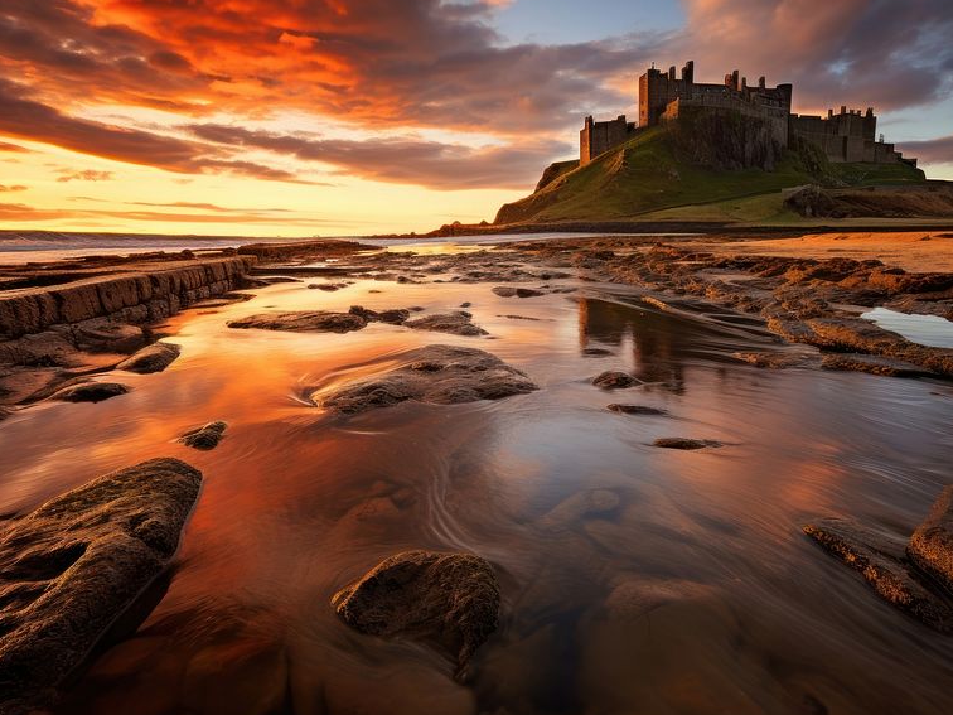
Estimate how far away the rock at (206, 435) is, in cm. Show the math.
Edges: (180, 442), (227, 423)
Actual size ≈ 41.4 cm
Size in pixels = √((227 − 180)² + (442 − 423)²) = 51 px
Focal length ≈ 500 px
Depth = focal length × actual size ÷ size in pixels = 500 × 41.4 ÷ 51 = 405.9 cm
